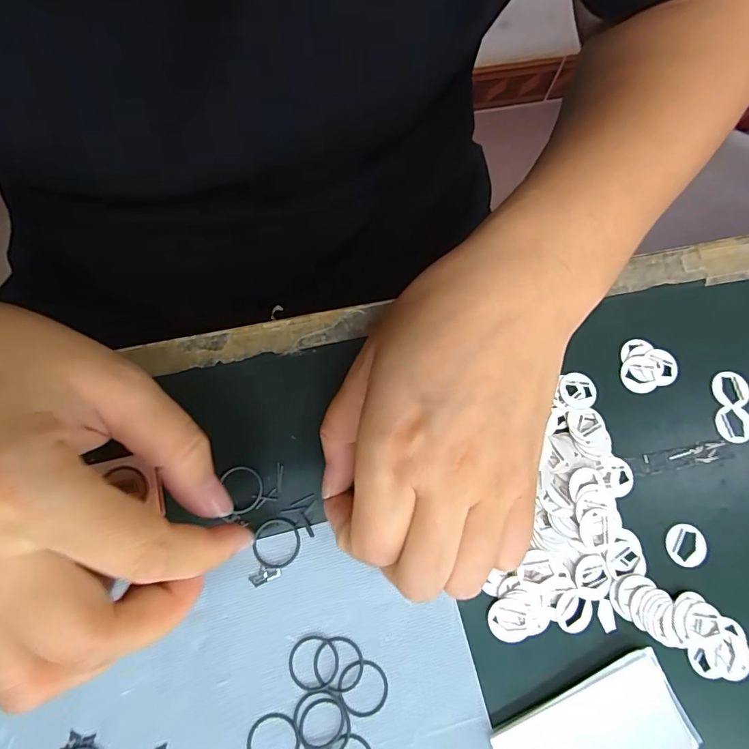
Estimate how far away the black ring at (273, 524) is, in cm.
20.1
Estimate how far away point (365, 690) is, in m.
0.188
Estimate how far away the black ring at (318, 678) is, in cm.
19.2
